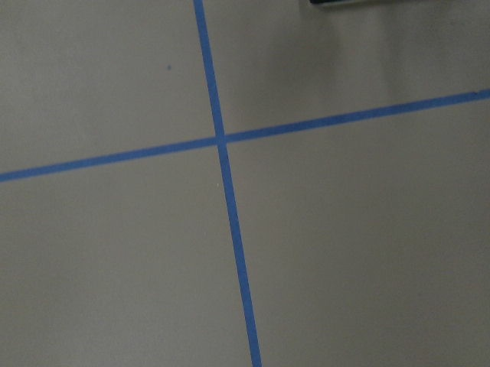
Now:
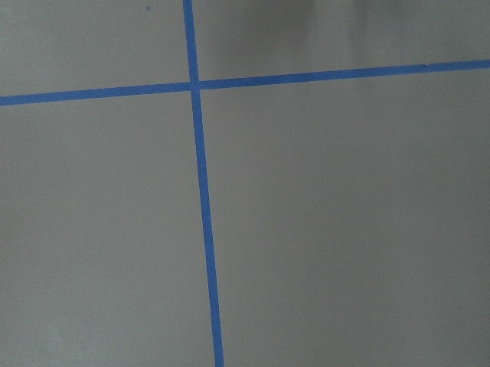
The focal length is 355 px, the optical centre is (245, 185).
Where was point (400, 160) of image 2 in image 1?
[457, 202]
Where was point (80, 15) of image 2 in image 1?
[105, 81]
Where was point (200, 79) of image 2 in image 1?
[226, 133]
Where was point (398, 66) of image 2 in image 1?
[443, 98]
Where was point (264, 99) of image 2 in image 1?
[295, 147]
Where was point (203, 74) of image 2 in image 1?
[228, 128]
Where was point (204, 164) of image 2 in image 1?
[235, 221]
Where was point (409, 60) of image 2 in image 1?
[456, 89]
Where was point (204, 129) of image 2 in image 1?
[233, 184]
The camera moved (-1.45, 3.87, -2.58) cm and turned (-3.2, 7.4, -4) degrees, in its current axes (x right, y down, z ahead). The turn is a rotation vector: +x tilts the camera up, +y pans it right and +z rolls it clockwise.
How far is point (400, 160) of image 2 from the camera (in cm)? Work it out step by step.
In image 1: (457, 202)
Lens distortion: small
Corrected for the turn = (457, 202) rotated by (3.2, -7.4, 4) degrees = (398, 194)
Parallax in y = 194 - 160 = 34 px
Pixels from centre = 194 - 185 = 9 px
Depth = (focal length * move down - pixels from centre * move ahead) / parallax = (355 * 3.87 - 9 * (-2.58)) / 34 = (1373.85 - (-23.22)) / 34 = 1397.07 / 34 = 41.1 cm
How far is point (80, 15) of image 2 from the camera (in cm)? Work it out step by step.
In image 1: (105, 81)
Lens distortion: small
Corrected for the turn = (105, 81) rotated by (3.2, -7.4, 4) degrees = (55, 40)
Parallax in x = 55 - 80 = -25 px
Pixels from centre = 55 - 245 = -190 px
Depth = (focal length * move right - pixels from centre * move ahead) / parallax = (355 * (-1.45) - (-190) * (-2.58)) / (-25) = (-514.75 - 490.2) / (-25) = -1004.95 / (-25) = 40.2 cm
